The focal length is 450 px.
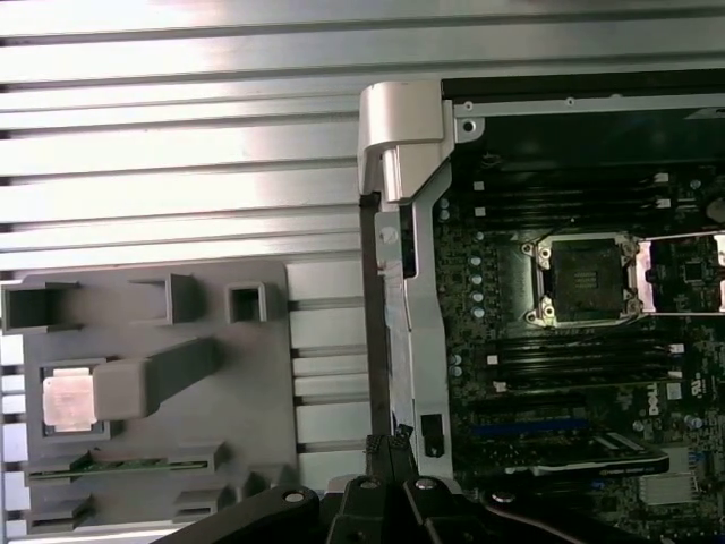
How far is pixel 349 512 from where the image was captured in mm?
94

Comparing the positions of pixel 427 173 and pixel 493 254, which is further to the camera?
pixel 493 254

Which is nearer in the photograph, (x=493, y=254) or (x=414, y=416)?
(x=414, y=416)

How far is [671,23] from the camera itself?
39.0 centimetres

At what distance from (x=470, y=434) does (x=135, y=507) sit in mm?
279

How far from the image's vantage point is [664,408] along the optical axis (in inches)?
14.27

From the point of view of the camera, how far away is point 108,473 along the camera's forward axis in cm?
34.1

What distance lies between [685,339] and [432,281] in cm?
27.4

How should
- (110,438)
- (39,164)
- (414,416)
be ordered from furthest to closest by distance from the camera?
1. (39,164)
2. (110,438)
3. (414,416)

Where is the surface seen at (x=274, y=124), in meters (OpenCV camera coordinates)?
(-0.074, -0.131, 0.382)

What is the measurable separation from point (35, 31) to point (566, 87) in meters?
0.430

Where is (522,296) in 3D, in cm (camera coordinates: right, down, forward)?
(13.0, 1.5, 36.1)

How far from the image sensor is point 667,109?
21.8cm

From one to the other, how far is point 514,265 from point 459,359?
8.8 centimetres

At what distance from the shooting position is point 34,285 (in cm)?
33.1

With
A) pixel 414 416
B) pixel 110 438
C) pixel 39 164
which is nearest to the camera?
pixel 414 416

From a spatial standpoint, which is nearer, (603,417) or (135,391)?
(135,391)

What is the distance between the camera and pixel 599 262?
1.188 ft

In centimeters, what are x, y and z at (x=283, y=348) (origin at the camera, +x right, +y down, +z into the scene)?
(-6.4, 5.8, 37.2)

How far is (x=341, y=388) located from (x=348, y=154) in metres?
0.197

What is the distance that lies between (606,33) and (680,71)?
0.217 meters

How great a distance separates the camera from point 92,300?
369 mm

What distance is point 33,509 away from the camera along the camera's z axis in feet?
1.185
